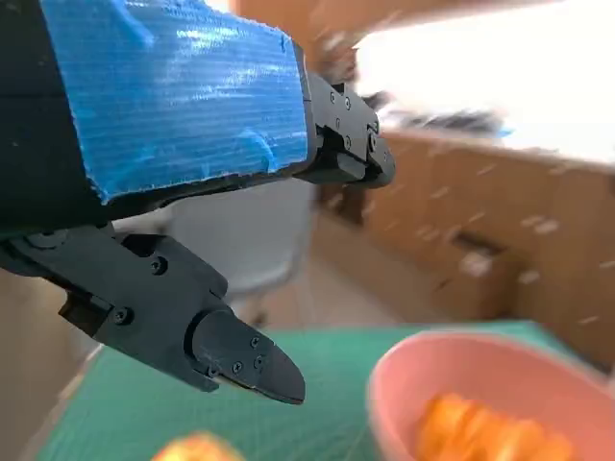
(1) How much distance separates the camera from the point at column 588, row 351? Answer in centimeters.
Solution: The point at column 588, row 351 sits about 147.1 cm away.
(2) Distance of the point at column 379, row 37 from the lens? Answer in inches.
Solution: About 91.9 in from the camera.
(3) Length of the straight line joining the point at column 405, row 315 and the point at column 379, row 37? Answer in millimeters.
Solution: Just about 1699 mm.
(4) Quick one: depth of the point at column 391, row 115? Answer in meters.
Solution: Maybe 2.352 m.
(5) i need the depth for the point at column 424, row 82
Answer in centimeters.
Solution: Somewhere near 213.7 cm.
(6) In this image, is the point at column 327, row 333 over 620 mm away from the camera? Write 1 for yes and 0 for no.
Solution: 0
